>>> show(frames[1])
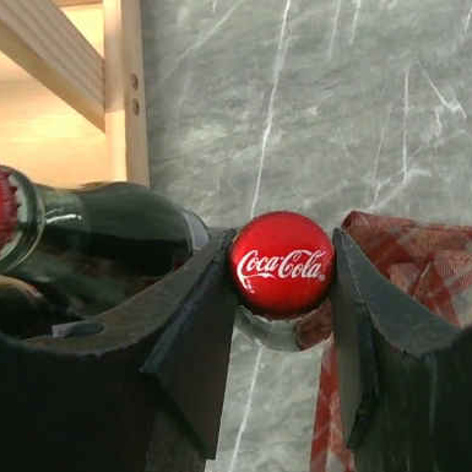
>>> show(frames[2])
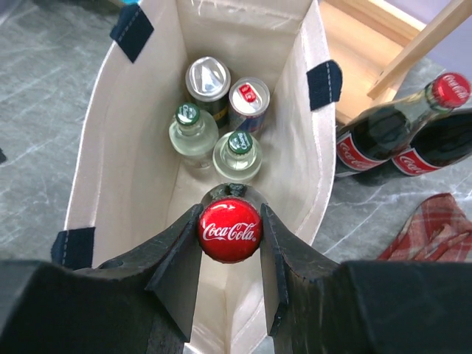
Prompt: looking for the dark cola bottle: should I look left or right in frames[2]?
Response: right

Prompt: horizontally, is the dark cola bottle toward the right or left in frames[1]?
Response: left

